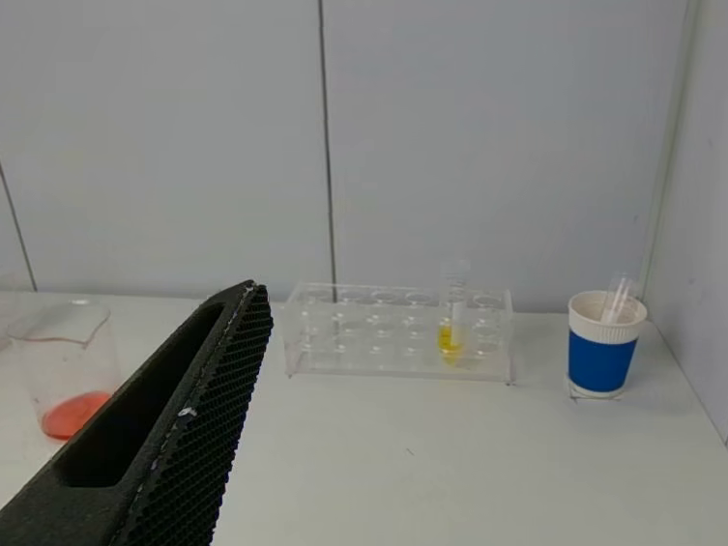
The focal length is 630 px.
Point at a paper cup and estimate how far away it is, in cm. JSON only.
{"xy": [602, 340], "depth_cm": 60.8}
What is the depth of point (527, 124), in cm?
73.1
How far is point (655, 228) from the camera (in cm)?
79.3
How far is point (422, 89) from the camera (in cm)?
71.2
